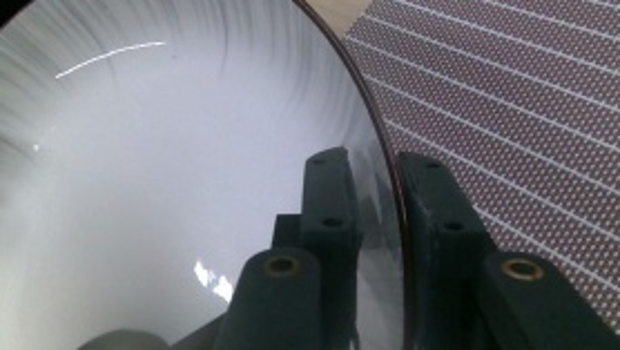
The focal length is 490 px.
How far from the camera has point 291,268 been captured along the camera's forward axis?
7.1 centimetres

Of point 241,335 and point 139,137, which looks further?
point 139,137

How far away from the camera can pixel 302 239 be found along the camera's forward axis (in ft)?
0.246

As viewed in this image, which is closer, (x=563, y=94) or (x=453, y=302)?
(x=453, y=302)

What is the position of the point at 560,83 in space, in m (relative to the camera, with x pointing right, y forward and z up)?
(0.085, 0.159, 0.031)

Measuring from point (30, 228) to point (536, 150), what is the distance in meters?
0.177

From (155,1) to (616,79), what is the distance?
150 millimetres

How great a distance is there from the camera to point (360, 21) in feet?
0.683

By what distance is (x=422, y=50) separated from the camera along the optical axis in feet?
0.617

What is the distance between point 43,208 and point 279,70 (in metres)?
0.106

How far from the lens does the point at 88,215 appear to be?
6.78 inches

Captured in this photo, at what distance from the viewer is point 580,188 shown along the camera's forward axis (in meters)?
0.142

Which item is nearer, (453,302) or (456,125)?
(453,302)

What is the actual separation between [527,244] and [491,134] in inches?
1.56

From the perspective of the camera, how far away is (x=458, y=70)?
178 mm

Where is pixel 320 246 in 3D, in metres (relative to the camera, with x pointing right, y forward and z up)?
(0.002, 0.075, -0.011)

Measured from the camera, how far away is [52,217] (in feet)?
0.576

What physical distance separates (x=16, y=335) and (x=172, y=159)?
0.268ft

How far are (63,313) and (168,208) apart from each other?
5.2 cm

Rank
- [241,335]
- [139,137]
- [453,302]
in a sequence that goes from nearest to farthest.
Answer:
[241,335], [453,302], [139,137]

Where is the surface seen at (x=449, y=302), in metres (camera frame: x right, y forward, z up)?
(0.022, 0.076, -0.020)

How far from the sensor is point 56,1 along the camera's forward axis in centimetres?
15.8

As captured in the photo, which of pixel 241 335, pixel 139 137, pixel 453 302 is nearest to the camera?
pixel 241 335
